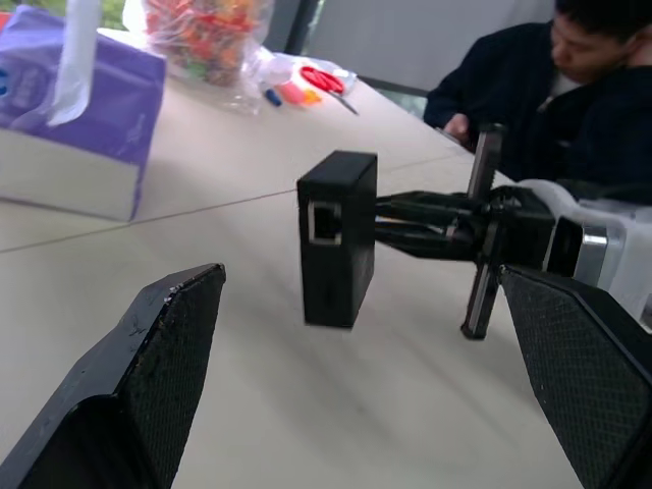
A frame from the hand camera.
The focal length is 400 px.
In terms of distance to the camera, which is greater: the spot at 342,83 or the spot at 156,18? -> The spot at 342,83
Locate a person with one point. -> 550,82
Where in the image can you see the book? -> No book visible
